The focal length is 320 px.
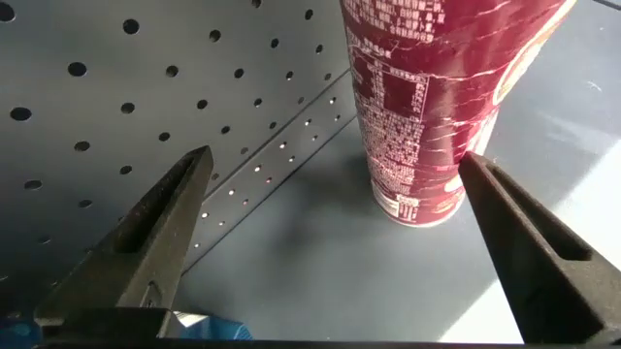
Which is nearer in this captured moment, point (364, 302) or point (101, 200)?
point (101, 200)

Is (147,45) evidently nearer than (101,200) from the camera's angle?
Yes

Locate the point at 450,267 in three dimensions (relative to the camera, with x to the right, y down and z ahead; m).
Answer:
(0.095, 0.061, 0.214)

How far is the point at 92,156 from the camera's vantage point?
14.1 cm

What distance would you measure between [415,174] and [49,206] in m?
0.17

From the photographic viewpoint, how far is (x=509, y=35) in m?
0.07

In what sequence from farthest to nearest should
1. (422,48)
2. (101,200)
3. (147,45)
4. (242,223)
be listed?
(242,223), (101,200), (147,45), (422,48)

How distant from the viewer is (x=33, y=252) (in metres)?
0.15

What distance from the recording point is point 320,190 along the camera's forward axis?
258 millimetres

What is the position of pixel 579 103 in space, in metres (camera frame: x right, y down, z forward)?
(0.208, -0.057, 0.243)

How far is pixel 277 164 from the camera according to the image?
0.800 feet

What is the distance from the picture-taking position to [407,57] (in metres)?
0.09

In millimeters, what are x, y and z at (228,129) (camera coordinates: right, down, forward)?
(-49, -28, 188)

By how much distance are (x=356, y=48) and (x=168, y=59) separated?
8.6 cm

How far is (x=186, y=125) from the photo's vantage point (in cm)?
16.4

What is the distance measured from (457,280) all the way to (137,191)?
8.07 inches

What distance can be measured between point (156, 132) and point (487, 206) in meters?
0.15

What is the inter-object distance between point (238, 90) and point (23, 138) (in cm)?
9.4

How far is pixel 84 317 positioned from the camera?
0.199 ft

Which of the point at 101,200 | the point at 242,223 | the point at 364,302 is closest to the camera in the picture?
the point at 101,200

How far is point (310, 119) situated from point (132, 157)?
0.12m

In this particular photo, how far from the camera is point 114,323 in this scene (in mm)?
60

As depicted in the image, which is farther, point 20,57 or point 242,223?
point 242,223
